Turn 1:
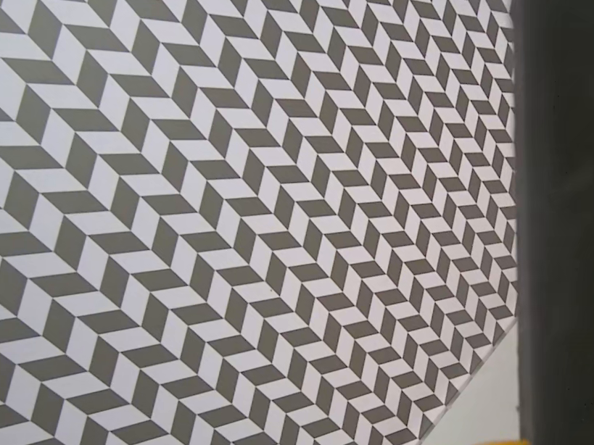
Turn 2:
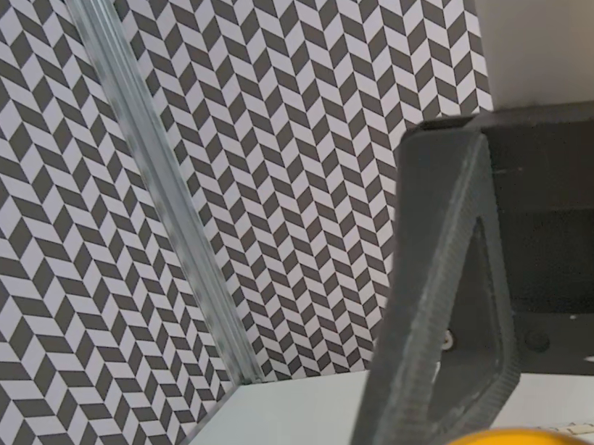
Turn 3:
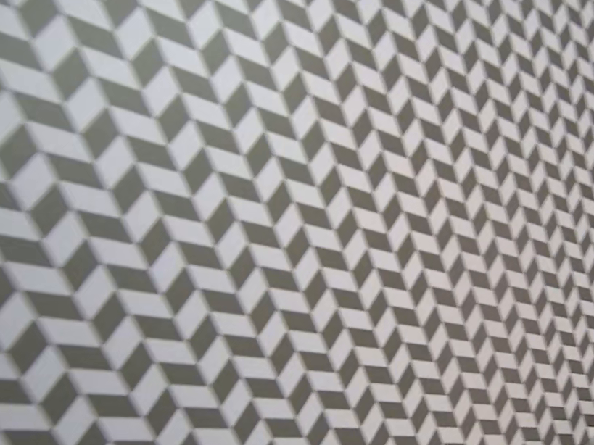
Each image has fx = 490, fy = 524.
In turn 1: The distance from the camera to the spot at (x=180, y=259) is 50.6 centimetres.
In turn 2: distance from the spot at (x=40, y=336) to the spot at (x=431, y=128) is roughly 55.1 centimetres
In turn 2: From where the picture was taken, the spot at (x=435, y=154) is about 11.3 centimetres away.
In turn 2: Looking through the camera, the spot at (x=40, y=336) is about 59.1 centimetres away.
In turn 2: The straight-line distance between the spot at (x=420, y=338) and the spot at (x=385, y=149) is 59.7 centimetres.
